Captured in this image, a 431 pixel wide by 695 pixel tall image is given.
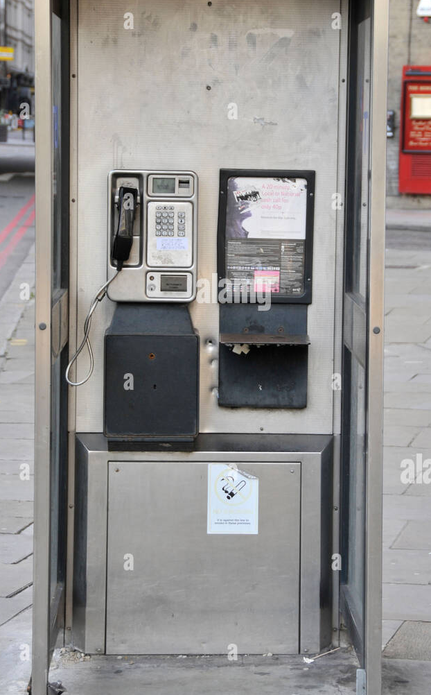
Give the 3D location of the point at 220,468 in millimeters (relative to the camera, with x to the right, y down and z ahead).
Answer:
(19, 446, 4303)

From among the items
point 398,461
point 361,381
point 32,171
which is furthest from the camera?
point 32,171

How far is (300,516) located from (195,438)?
0.49 m

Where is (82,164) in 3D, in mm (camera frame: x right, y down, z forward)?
(-494, -677, 4304)

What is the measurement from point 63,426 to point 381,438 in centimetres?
127

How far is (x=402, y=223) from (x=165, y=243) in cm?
1644

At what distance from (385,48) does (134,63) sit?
1.06 meters

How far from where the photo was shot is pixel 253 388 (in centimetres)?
444

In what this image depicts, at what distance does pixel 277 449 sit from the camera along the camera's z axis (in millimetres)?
4349

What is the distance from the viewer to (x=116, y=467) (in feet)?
14.1

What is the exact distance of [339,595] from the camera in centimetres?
452

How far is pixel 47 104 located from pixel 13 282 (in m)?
9.46

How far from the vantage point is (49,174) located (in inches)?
145

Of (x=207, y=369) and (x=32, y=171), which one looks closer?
(x=207, y=369)

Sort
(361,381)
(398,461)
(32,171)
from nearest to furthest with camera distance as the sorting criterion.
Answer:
(361,381) → (398,461) → (32,171)

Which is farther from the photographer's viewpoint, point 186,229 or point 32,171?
point 32,171

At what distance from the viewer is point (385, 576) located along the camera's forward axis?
527 cm

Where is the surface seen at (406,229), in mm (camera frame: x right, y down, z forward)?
(3239, -1993, 19650)

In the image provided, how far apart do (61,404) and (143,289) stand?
0.53 meters

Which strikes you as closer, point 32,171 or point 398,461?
point 398,461

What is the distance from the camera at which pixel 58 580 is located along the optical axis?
4.35 metres

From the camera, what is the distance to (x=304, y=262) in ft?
14.3

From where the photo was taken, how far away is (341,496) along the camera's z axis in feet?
14.8
